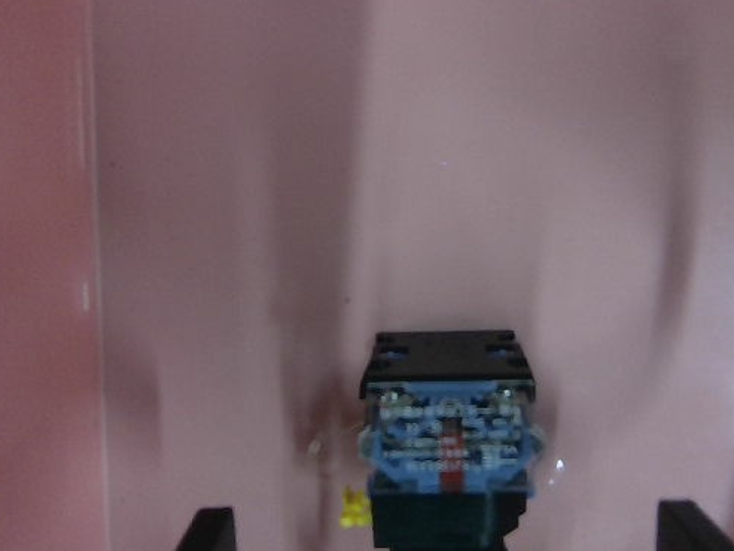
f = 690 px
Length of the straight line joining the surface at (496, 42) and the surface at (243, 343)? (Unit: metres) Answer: 0.088
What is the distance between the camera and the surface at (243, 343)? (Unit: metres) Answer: 0.163
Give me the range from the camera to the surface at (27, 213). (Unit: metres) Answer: 0.136
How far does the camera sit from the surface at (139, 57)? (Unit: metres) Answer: 0.147
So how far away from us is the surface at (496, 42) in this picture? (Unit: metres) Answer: 0.142
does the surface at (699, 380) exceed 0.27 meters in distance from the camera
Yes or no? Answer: no
